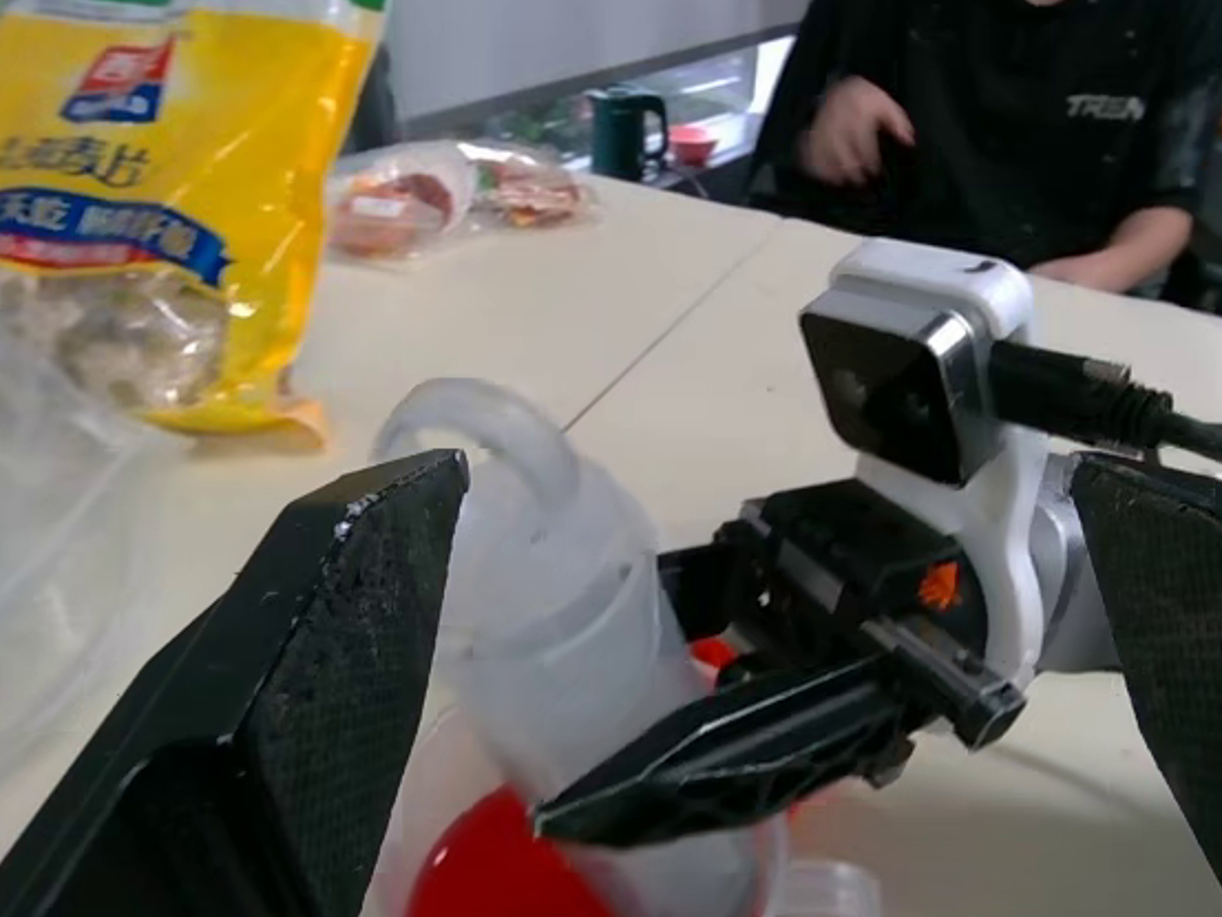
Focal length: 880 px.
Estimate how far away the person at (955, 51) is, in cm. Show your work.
Physical size ≈ 46.3 cm
Edge pixels: (804, 16), (1220, 113)
Size in pixels = √((1220 - 804)² + (113 - 16)²) = 427 px
Depth = focal length × physical size / size in pixels = 880 × 46.3 / 427 = 95.4 cm
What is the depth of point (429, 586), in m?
0.090
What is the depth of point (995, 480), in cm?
19.1
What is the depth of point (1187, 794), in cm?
7.9
